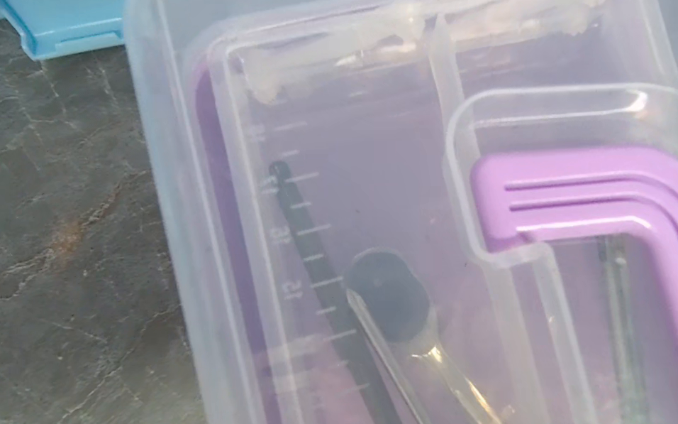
how far away is pixel 64,410 from the camera in this shot
(Unit: cm) Tell me briefly.
Answer: Roughly 21.7 centimeters.
How far is pixel 164,368 from where the picture was taken, in cm? Tell me briefly.
Answer: 21.8 centimeters, roughly.
What's the depth to pixel 135,311, in cm? Tell me briefly.
Answer: It's 22.3 centimeters away.
